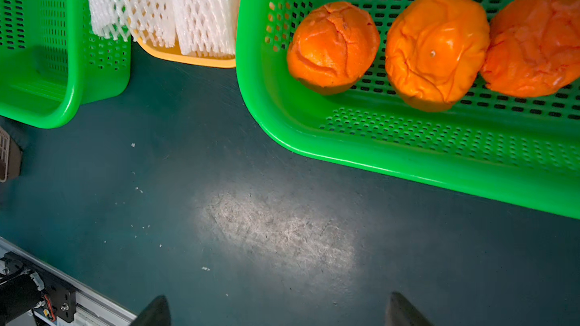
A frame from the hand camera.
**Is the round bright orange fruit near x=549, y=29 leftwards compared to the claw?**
No.

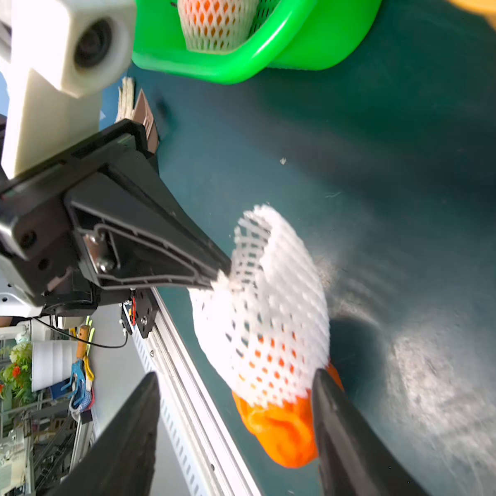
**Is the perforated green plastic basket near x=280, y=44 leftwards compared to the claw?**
No.

